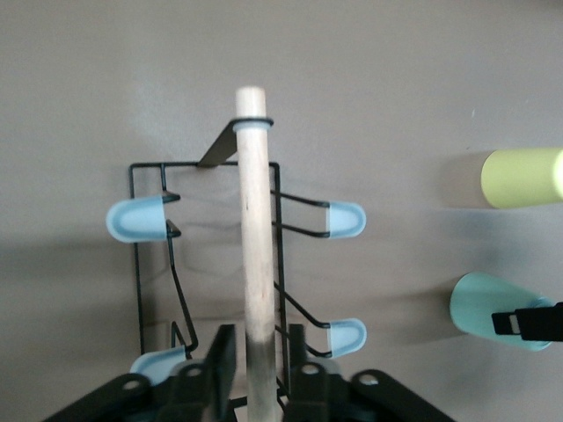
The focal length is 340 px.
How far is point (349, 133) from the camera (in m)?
0.357
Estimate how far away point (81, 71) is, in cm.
27.9
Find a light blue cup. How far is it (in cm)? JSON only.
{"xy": [481, 294], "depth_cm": 37.6}
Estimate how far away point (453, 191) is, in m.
0.402
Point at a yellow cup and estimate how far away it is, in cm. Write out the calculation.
Location: (519, 178)
Endpoints: (522, 149), (522, 206)
Size in the image = 206 − 149 = 57 px
True size ≈ 6.5 cm
Depth = focal length × true size ÷ size in the image = 340 × 6.5 ÷ 57 = 38.8 cm
